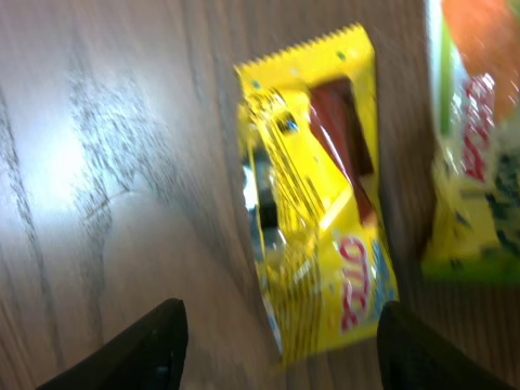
1. If this photo were flipped top to bottom, would the green-and-orange packet at column 499, row 163 appear to the right or left of the yellow foil packet at column 310, row 195?
Right
2. With pixel x growing to the right, is the x of the green-and-orange packet at column 499, row 163 minus the x of the yellow foil packet at column 310, row 195 positive or negative?
Positive
